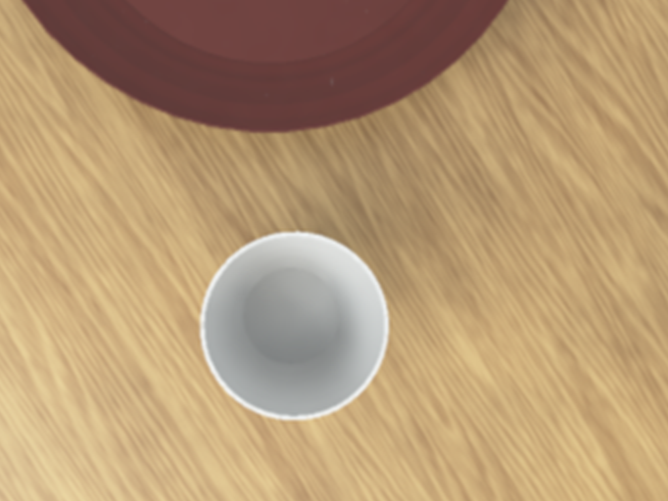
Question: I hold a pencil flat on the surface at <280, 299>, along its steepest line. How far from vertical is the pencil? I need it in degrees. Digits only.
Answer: 90

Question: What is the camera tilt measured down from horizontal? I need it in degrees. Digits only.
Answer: 86

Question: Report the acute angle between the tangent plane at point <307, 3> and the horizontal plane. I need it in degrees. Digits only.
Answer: 0

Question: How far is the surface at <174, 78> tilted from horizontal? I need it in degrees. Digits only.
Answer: 35

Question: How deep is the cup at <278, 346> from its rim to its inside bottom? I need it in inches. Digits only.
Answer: 3

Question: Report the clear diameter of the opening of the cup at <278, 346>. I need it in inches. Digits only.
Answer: 3

